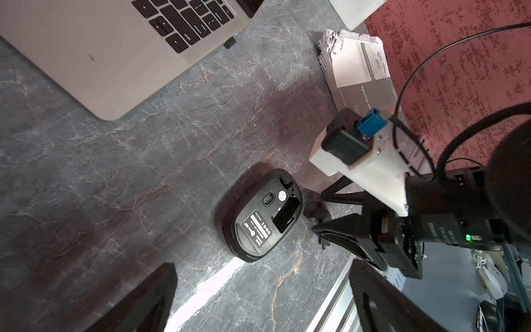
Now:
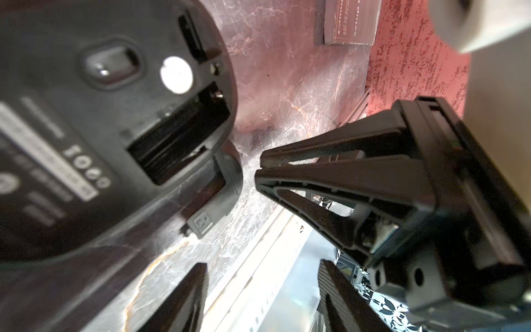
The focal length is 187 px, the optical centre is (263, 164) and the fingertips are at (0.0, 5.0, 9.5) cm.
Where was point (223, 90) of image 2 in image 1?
[295, 194]
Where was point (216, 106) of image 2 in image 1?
[294, 200]
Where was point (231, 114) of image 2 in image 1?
[300, 202]
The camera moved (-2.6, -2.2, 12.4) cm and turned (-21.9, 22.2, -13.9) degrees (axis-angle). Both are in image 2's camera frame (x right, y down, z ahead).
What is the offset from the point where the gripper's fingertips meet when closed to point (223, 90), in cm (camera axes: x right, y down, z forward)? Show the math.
Same point in image 1: (295, 194)
Lens distortion: small, but non-square pixels can throw off triangulation
Depth by eye ≈ 7.6 cm
Right of the camera = (x - centre x) * depth / focal length = (223 - 263) * 7.6 / 187 = -1.6 cm
Down from the camera = (y - centre y) * depth / focal length = (90 - 164) * 7.6 / 187 = -3.0 cm
From the fingertips = (right, down, depth) - fingertips = (-1.6, -3.0, 7.6) - (0.0, 5.0, 9.5) = (-1.6, -8.0, -1.9) cm
If I closed now, would that point be between the fingertips? no
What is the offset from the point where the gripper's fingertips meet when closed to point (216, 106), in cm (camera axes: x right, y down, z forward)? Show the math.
Same point in image 1: (294, 200)
Lens distortion: small, but non-square pixels can throw off triangulation
Depth by eye ≈ 7.8 cm
Right of the camera = (x - centre x) * depth / focal length = (216 - 263) * 7.8 / 187 = -2.0 cm
Down from the camera = (y - centre y) * depth / focal length = (106 - 164) * 7.8 / 187 = -2.4 cm
From the fingertips = (right, down, depth) - fingertips = (-2.0, -2.4, 7.8) - (0.0, 5.0, 9.5) = (-2.0, -7.4, -1.7) cm
If I closed now, would that point be between the fingertips? no
